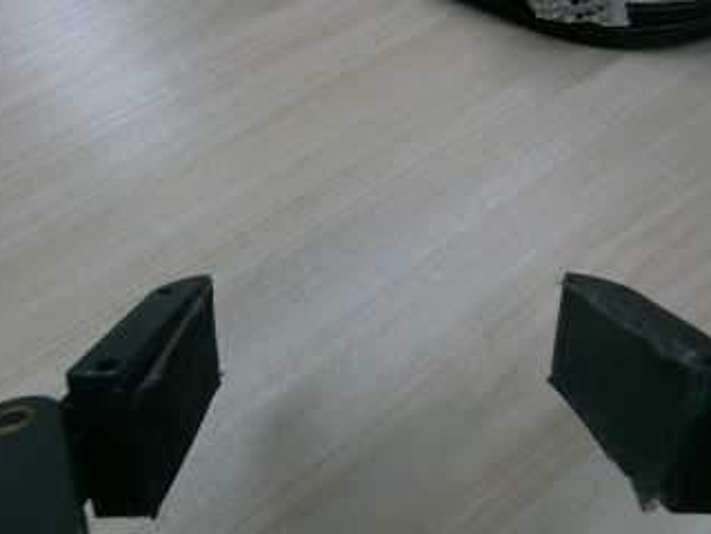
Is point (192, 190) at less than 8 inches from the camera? yes
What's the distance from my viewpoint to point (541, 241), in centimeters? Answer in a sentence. Point (541, 241) appears at a camera distance of 14.5 centimeters.
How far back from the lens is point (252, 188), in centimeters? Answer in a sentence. Measured from the camera, point (252, 188) is 15.8 centimeters away.
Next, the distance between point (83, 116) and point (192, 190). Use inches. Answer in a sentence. distance from point (83, 116) to point (192, 190) is roughly 2.4 inches
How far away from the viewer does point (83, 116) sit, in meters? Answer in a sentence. Seen from the camera, point (83, 116) lies at a depth of 0.177 meters.
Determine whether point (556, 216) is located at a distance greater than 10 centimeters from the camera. yes
